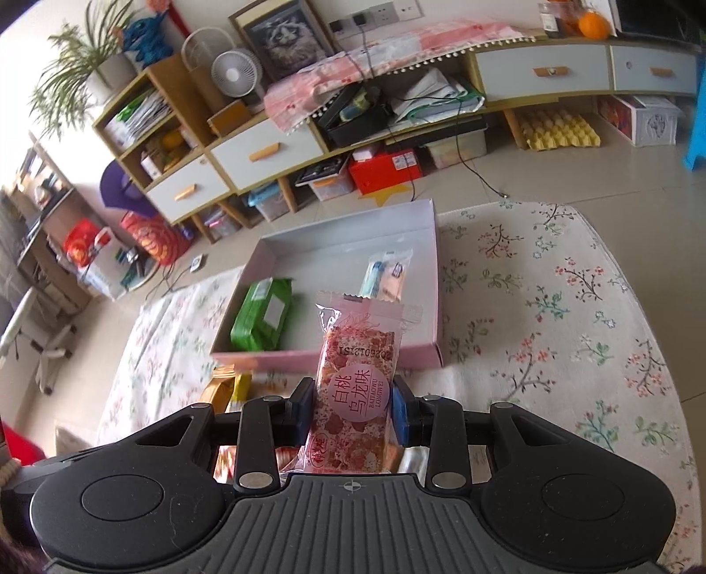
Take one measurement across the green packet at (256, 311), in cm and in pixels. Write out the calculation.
Actual span ≈ 5.4 cm
Opposite edges: (241, 307), (284, 320)
Apparent span = sqrt((284 - 241)^2 + (320 - 307)^2) = 45 px
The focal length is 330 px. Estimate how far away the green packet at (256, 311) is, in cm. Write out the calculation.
Distance = focal length * actual span / apparent span = 330 * 5.4 / 45 = 39.6 cm
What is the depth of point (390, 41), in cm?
75.5
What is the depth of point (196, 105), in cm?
93.3
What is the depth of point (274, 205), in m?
1.23
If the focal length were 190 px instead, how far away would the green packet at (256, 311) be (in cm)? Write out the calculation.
Distance = focal length * actual span / apparent span = 190 * 5.4 / 45 = 22.8 cm
